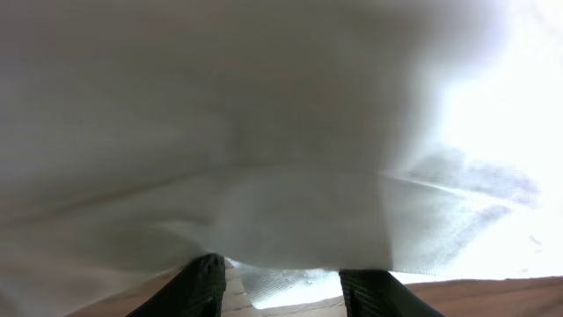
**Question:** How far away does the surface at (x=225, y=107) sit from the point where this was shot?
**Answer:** 9.0 centimetres

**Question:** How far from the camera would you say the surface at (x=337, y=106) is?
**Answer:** 9.3 centimetres

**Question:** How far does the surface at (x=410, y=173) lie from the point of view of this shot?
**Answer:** 10.6 centimetres

